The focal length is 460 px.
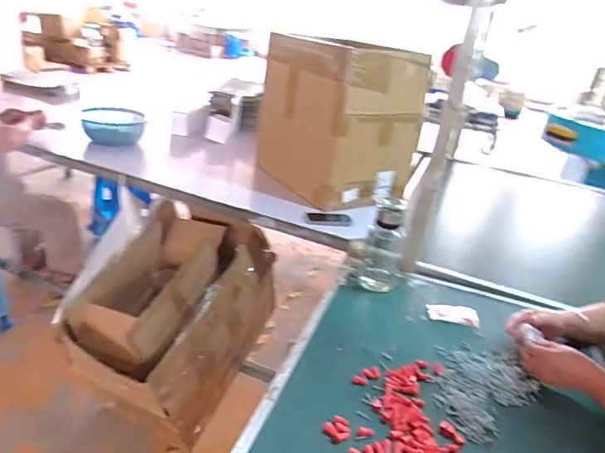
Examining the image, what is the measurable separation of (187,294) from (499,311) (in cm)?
89.0

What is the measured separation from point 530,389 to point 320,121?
95.8 centimetres

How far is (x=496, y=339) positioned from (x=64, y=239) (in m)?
1.878

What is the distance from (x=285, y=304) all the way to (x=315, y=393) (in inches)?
62.18

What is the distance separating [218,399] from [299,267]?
1.216 metres

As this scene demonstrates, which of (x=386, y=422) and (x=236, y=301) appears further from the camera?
(x=236, y=301)

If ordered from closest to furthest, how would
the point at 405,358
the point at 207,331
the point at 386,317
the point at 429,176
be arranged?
the point at 405,358 → the point at 386,317 → the point at 429,176 → the point at 207,331

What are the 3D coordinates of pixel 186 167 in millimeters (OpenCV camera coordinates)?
(-600, -306, 2368)

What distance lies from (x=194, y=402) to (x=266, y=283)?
0.446 metres

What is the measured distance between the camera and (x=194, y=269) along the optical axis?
1467 millimetres

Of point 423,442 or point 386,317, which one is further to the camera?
point 386,317

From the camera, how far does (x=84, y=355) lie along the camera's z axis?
4.295 ft

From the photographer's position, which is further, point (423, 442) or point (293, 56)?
point (293, 56)

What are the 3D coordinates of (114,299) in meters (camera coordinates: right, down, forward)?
(-0.611, 0.238, 1.482)

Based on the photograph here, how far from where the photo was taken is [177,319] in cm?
131.8

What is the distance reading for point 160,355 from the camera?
1.254 meters

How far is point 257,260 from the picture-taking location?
1.531m

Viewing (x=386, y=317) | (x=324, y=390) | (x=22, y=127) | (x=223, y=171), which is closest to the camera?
(x=324, y=390)

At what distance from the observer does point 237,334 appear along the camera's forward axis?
1.519 m

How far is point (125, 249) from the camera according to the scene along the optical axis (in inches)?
58.71

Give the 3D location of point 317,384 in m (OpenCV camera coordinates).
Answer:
(0.026, 0.280, 0.820)

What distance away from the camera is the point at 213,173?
2.424 metres

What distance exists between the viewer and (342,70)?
1368 mm
